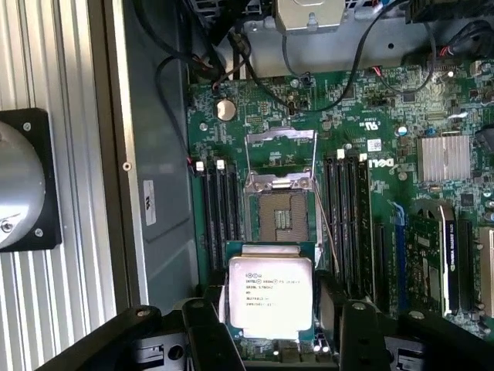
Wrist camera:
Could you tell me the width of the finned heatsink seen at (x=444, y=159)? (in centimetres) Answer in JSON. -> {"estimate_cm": 4.7}
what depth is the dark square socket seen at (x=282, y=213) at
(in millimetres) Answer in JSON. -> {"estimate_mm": 306}
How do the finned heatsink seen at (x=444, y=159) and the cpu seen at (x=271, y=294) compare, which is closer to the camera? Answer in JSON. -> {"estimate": "cpu"}
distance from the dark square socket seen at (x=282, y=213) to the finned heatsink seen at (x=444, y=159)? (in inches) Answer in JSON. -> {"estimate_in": 6.4}
